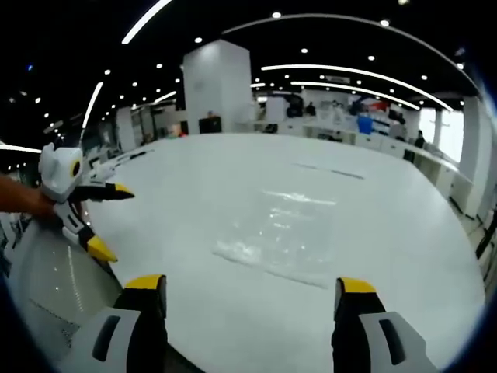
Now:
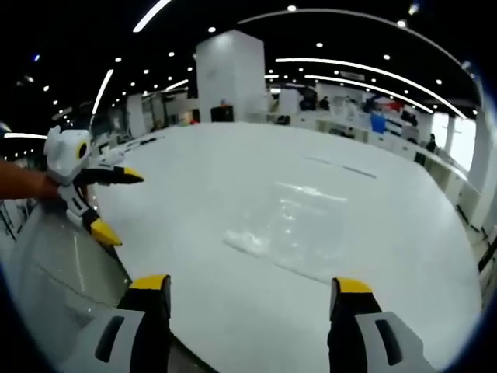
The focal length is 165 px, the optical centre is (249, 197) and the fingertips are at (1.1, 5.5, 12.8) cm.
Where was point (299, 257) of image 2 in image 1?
[290, 263]
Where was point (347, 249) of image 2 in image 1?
[339, 252]
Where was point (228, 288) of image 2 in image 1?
[221, 297]
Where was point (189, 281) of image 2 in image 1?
[182, 292]
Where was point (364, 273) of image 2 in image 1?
[362, 272]
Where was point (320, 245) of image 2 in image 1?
[310, 250]
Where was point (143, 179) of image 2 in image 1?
[133, 195]
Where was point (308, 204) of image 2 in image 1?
[298, 211]
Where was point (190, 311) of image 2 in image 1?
[184, 320]
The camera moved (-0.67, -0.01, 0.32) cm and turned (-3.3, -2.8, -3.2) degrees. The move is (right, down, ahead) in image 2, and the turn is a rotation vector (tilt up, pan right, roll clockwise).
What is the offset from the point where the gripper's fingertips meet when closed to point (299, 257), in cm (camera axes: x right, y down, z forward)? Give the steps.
Same point in image 1: (290, 263)
Lens distortion: small
Without the rotation = (290, 263) rotated by (3.3, 2.8, 3.2) degrees = (294, 255)
Disparity in x = 294 - 299 = -5 px, too small to triangulate
Estimated depth ≈ 20.8 cm
Right of the camera ≈ 6.9 cm
Down from the camera ≈ 8.3 cm
Offset = (right, down, depth) - fingertips = (6.9, 8.3, 20.8) - (1.1, 5.5, 12.8) = (5.8, 2.8, 8.0) cm
Would closing now pinch that exact spot? no
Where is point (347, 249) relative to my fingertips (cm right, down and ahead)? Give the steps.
Same point in image 1: (339, 252)
Lens distortion: too large to triangulate
Estimated depth ≈ 20.9 cm
Right of the camera ≈ 14.9 cm
Down from the camera ≈ 8.0 cm
Offset = (right, down, depth) - fingertips = (14.9, 8.0, 20.9) - (1.1, 5.5, 12.8) = (13.8, 2.5, 8.1) cm
Would closing now pinch that exact spot? no
